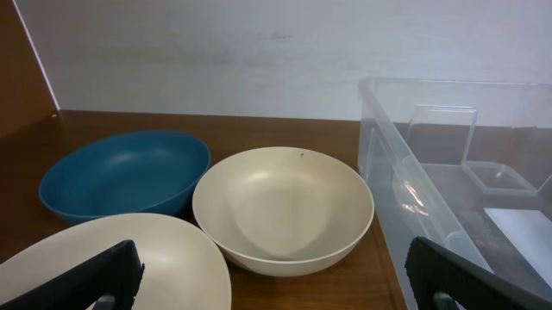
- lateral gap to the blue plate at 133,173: left: 22.0 centimetres
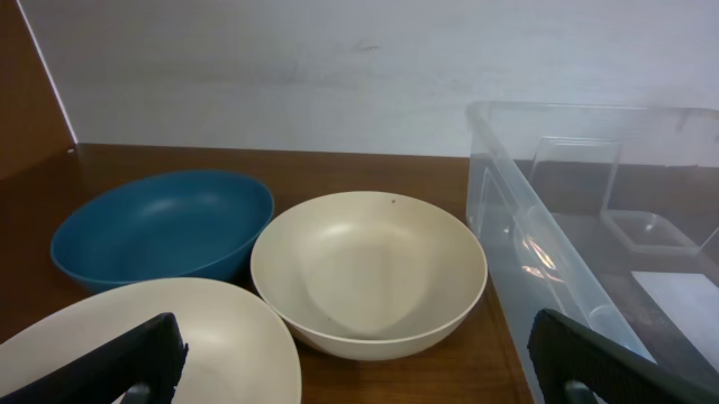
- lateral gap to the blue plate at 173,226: left: 22.0 centimetres
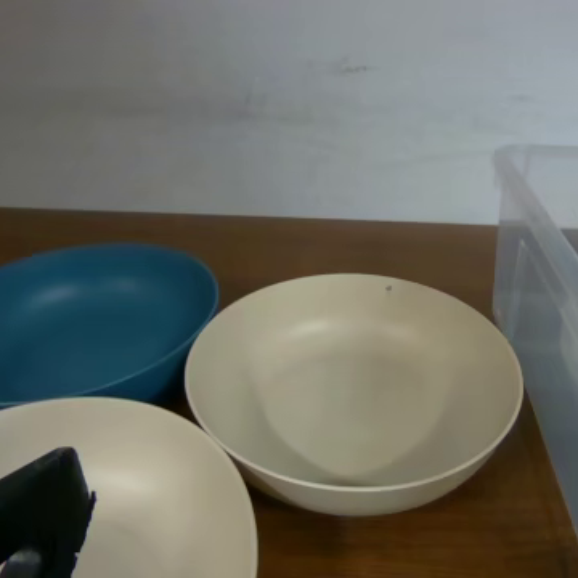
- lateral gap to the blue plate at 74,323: left: 22.0 centimetres
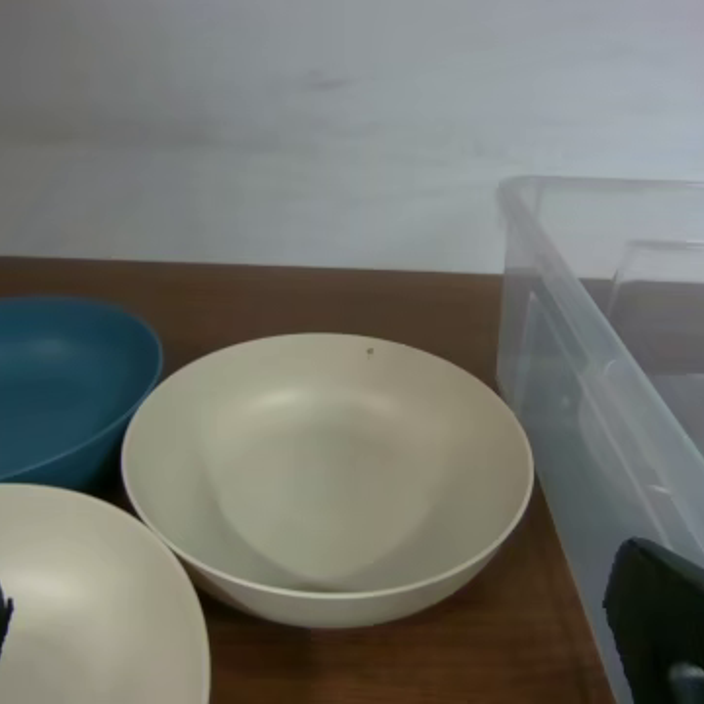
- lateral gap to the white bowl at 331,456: right: 1.1 centimetres
